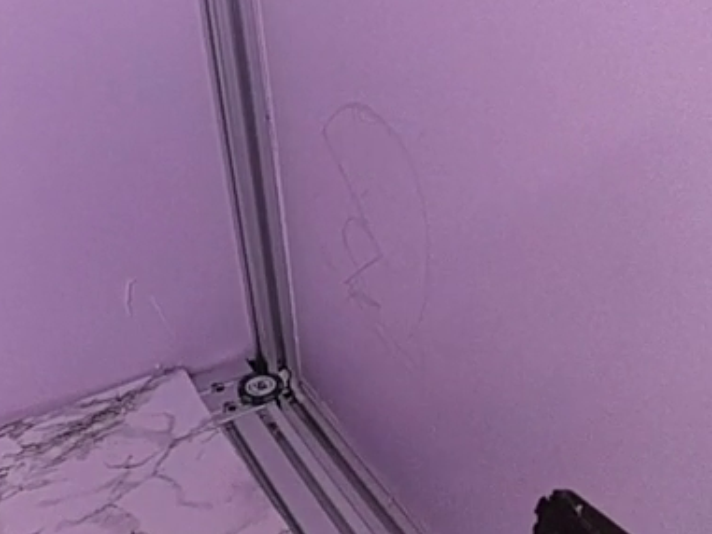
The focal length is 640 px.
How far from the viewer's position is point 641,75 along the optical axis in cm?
18.3

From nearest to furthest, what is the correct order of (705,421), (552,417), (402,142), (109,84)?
(705,421) → (552,417) → (402,142) → (109,84)

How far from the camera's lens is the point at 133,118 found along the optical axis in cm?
43.9

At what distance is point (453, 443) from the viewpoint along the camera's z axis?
1.186 ft

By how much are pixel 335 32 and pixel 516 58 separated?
14.1 centimetres

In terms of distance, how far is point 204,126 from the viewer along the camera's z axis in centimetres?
47.2

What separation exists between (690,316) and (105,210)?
0.402 metres

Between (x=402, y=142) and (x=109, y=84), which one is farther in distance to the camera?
(x=109, y=84)

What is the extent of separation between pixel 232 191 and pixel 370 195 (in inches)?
6.97

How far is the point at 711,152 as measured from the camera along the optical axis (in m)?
0.171

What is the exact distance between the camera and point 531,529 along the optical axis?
30.9 centimetres

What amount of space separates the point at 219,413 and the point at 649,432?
36.4 centimetres

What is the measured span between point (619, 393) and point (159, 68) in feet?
1.209

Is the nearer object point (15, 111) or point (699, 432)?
point (699, 432)

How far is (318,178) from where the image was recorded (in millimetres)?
419

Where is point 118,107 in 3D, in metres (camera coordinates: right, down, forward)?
(-0.169, -0.114, 0.430)

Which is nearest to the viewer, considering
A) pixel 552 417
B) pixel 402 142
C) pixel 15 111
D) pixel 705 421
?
pixel 705 421

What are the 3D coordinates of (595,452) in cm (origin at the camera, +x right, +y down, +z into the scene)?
(10.3, 7.9, 25.5)

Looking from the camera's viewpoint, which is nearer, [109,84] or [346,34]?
[346,34]

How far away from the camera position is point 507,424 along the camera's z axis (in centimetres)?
30.7

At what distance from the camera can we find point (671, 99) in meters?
0.177

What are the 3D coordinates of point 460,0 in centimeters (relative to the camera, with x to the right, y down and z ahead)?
(4.5, -10.6, 24.4)

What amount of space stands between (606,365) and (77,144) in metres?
0.372
